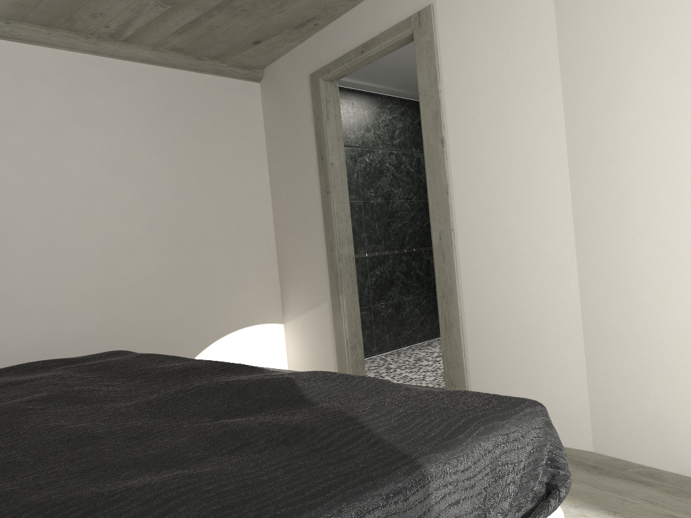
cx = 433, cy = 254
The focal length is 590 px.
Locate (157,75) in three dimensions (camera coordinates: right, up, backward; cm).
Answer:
(-214, 139, -457)

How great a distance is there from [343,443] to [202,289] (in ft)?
13.3

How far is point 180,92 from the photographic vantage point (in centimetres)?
470

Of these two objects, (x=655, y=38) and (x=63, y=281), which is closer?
(x=655, y=38)

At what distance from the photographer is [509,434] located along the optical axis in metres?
1.13

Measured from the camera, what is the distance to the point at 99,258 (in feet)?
13.7

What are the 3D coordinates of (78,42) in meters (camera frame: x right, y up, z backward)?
(-2.46, 1.47, -4.08)

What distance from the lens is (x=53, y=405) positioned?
1.57 meters

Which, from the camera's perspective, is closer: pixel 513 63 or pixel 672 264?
pixel 672 264

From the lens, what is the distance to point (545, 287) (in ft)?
10.1

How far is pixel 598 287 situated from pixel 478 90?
49.9 inches

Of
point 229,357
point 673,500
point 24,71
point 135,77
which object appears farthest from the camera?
point 229,357

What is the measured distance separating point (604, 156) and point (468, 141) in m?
0.84

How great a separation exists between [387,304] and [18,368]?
4.19 meters

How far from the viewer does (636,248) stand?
8.87 ft

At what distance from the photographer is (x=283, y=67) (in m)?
4.91

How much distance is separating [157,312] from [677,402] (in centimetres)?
368

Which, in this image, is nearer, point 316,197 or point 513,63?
point 513,63

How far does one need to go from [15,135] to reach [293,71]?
1979 mm

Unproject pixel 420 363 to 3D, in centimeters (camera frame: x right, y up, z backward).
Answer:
(-13, -103, -557)

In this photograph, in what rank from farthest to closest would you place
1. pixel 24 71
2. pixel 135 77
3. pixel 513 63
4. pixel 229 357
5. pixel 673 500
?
pixel 229 357, pixel 135 77, pixel 24 71, pixel 513 63, pixel 673 500

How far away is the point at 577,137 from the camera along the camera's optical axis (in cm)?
290

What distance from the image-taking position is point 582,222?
2918mm
